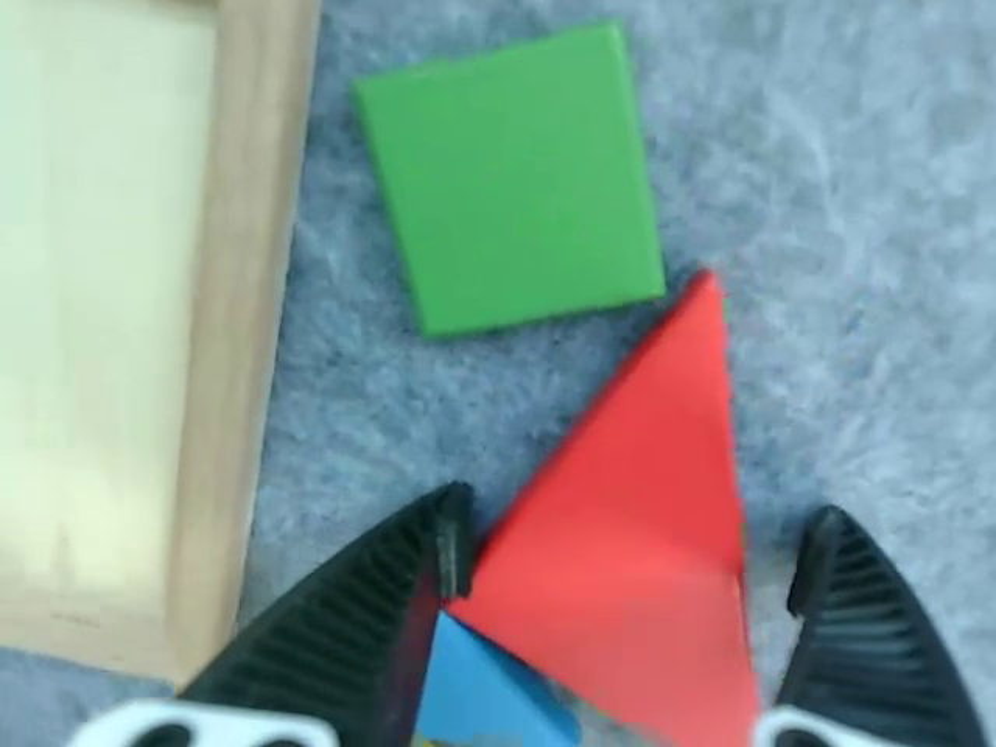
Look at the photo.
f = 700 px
Reading the picture as a north-up map, is the green square further north than the red triangle?
=> yes
A graduated filter darkens the photo progressively toward its bottom edge. Which of the red triangle or the green square gets darkened more?
=> the red triangle
